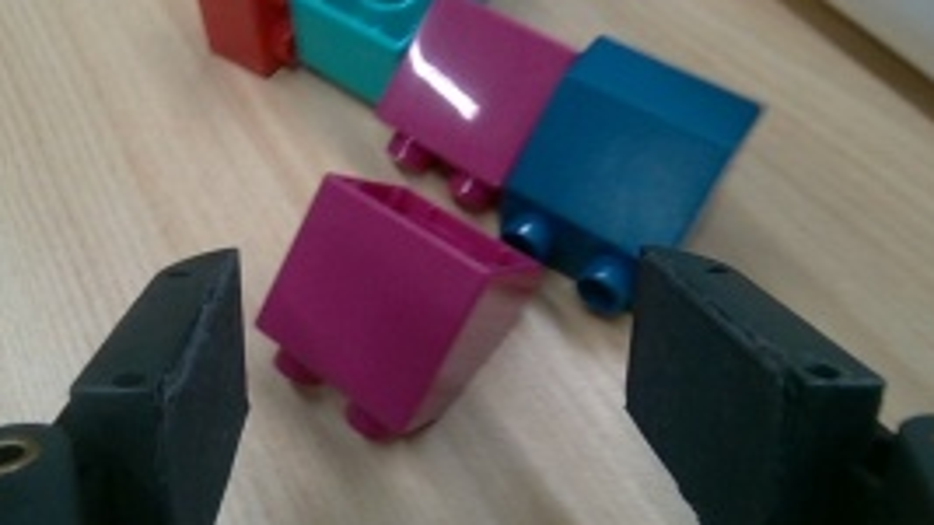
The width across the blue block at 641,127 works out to 3.0 centimetres.
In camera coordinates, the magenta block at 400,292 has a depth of 11.4 centimetres.
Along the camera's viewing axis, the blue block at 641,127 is 12.6 centimetres out.
